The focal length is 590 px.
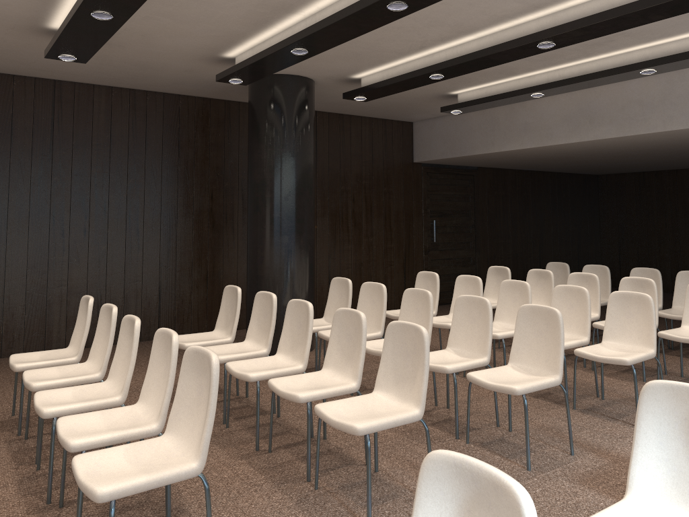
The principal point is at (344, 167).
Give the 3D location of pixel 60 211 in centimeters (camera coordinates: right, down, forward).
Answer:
(-332, 52, 688)

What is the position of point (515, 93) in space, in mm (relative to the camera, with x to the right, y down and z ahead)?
(2007, -861, 6913)

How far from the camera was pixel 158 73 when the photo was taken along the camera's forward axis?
668cm

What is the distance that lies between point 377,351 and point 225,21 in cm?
298

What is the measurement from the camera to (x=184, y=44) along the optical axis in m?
5.59

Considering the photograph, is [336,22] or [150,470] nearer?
[150,470]

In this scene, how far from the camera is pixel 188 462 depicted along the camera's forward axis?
8.14 feet

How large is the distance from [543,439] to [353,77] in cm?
432

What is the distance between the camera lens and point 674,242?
11736 millimetres

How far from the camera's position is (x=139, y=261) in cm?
736

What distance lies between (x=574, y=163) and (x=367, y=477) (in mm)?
8752

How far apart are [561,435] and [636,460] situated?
6.83ft

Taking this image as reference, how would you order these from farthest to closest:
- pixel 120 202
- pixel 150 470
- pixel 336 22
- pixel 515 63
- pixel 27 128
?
pixel 120 202 → pixel 27 128 → pixel 515 63 → pixel 336 22 → pixel 150 470

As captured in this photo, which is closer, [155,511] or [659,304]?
[155,511]

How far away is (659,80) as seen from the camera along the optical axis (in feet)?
21.9

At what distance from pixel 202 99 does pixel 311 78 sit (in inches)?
73.0

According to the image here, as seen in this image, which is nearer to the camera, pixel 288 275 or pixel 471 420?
pixel 471 420

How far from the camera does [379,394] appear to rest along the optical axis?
3.43m

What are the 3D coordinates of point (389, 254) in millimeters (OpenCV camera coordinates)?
(742, 1427, 9633)

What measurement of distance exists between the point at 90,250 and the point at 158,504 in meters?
4.50

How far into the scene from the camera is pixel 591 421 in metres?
4.34

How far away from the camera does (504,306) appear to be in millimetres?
5779

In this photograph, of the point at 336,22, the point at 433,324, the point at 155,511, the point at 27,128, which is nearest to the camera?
the point at 155,511
